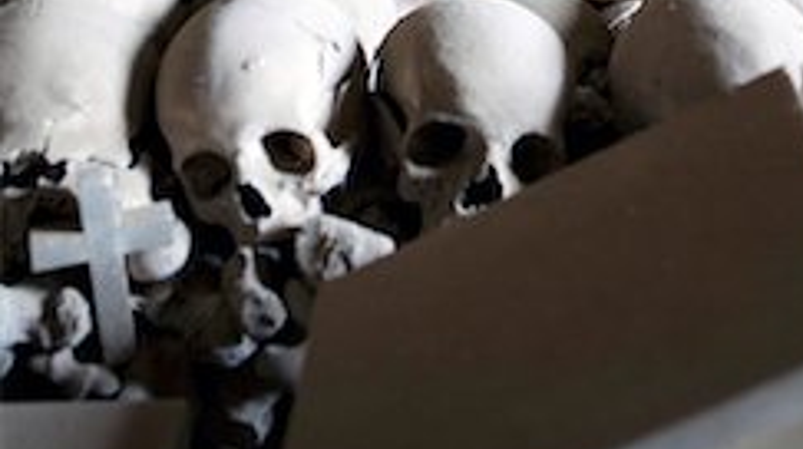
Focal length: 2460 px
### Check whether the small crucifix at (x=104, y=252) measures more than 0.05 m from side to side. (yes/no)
Yes.

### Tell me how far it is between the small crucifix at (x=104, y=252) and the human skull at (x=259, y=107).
0.13 m.

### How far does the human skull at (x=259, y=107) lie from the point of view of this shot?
1.54 m.

